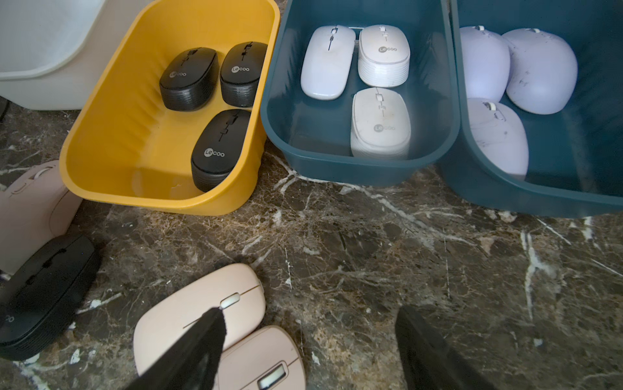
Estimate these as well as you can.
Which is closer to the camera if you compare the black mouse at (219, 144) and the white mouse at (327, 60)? The black mouse
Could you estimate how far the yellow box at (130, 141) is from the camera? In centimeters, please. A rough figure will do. Approximately 24 cm
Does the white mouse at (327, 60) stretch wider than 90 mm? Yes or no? No
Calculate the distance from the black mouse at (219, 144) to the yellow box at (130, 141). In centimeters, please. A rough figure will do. Approximately 11 cm
